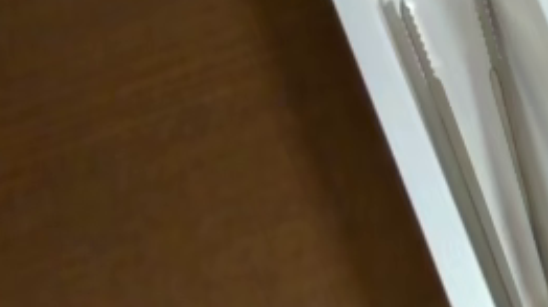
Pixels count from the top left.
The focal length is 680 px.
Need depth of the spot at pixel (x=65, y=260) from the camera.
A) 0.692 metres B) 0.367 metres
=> B)
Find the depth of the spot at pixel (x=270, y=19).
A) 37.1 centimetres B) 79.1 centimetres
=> A)
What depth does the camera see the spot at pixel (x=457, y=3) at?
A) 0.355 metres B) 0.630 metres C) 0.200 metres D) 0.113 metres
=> A)
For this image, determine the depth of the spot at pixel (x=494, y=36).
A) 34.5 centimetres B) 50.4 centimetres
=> A)
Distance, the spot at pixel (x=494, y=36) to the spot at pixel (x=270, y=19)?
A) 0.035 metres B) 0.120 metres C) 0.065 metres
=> B)
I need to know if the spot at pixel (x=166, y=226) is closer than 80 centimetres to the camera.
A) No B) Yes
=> B)
